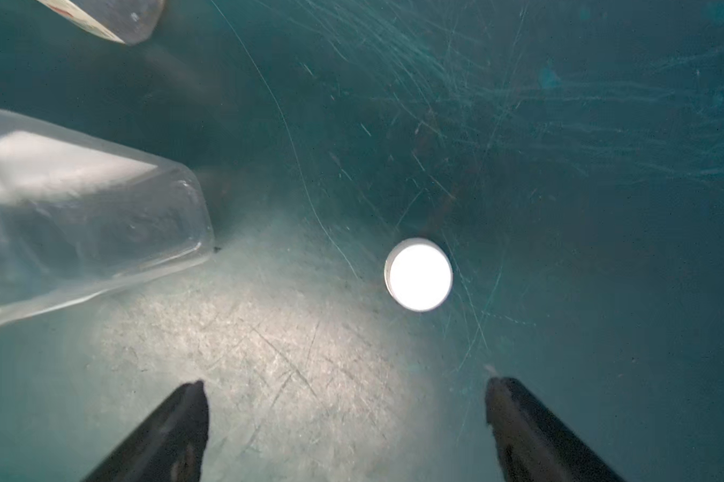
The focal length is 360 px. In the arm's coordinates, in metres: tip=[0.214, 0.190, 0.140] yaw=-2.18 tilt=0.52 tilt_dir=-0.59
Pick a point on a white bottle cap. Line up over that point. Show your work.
White bottle cap: pixel (417, 270)
Spot straight below the gripper: (345, 298)
Error right in the image ≈ 0.044 m
Error up in the image ≈ 0.019 m
Image right, in the arm's axes = (cos(yaw), sin(yaw)) = (cos(-2.18), sin(-2.18)) = (-0.572, -0.820)
Image up, in the arm's axes = (-sin(yaw), cos(yaw)) = (0.820, -0.572)
Move = error right × image right + error up × image up = 0.044 × (-0.572, -0.820) + 0.019 × (0.820, -0.572) = (-0.010, -0.047) m
Goal = tip + move = (0.214, 0.190) + (-0.010, -0.047) = (0.204, 0.143) m
Length of the move = √((-0.010)² + (-0.047)²) = 0.048 m
Lined up already (within 0.02 m)? 0.048 ≥ 0.02, so no
